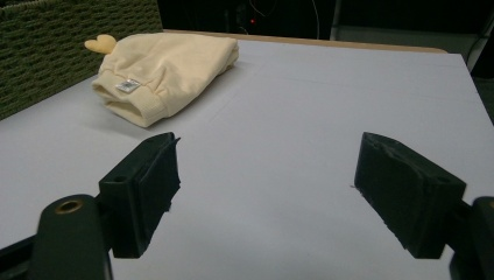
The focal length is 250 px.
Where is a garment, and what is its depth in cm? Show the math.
Location: (166, 70)
Opposite edges: (94, 79), (212, 79)
Size in pixels = 212 - 94 = 118 px
Actual size: about 13.7 cm
Distance = focal length * actual size / size in pixels = 250 * 13.7 / 118 = 29.0 cm
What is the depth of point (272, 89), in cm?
34.2
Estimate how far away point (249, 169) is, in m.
0.226
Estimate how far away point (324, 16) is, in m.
1.505
